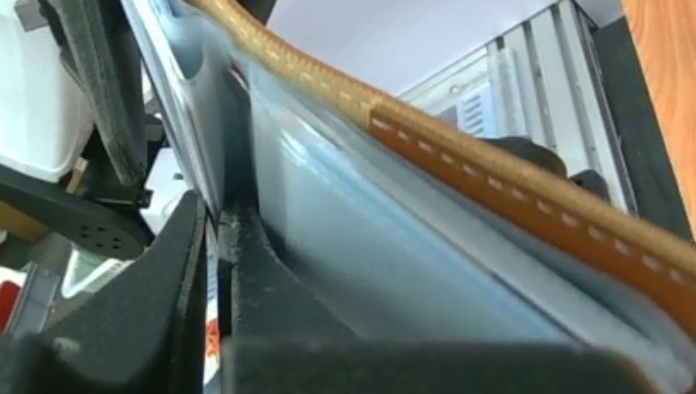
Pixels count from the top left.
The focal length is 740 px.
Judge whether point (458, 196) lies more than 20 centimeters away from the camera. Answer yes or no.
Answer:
No
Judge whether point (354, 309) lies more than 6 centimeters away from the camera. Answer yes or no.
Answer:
Yes
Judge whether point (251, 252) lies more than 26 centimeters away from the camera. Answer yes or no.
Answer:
No
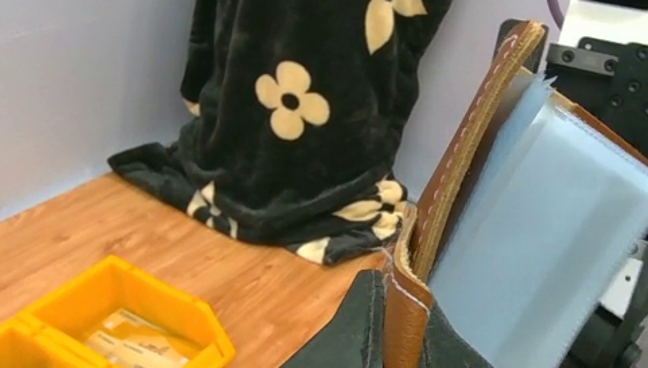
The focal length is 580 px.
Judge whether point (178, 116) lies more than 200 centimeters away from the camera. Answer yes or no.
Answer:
No
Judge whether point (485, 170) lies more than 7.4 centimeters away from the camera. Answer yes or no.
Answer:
Yes
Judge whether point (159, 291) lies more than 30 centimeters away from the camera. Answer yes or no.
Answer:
Yes
